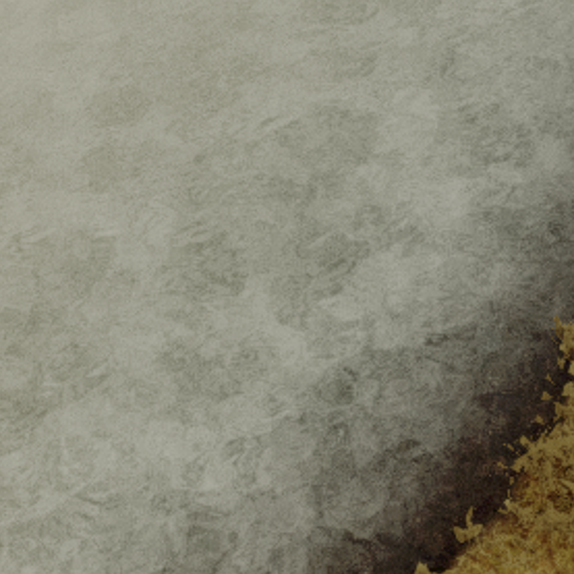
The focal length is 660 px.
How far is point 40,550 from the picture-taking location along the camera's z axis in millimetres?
8536

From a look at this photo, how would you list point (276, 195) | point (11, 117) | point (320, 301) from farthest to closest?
point (11, 117)
point (276, 195)
point (320, 301)

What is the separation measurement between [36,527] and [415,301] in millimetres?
5967

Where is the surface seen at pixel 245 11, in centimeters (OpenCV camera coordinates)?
(-98, -645, 1488)

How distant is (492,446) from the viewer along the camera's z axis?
839 cm

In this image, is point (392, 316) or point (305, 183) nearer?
point (392, 316)

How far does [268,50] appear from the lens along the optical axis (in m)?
13.8

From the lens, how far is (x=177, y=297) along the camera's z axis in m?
10.5

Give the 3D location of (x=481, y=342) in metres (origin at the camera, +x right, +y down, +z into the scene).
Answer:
(2.42, 0.66, 9.21)

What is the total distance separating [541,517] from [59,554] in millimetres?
5600

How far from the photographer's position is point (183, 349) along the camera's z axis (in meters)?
9.93

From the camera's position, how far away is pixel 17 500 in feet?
29.4

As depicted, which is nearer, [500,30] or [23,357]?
[23,357]

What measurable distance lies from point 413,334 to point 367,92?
17.3ft

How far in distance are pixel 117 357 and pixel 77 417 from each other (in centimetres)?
105

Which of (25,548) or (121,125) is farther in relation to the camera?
(121,125)

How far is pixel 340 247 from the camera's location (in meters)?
10.5

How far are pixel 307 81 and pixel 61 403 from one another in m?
7.66

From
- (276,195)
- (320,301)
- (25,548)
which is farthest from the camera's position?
(276,195)

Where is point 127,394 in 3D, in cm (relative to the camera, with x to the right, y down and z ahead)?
(-236, 154, 963)

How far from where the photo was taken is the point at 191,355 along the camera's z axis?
9.84 metres

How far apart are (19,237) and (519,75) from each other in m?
9.43

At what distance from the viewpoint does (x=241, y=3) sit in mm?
15121
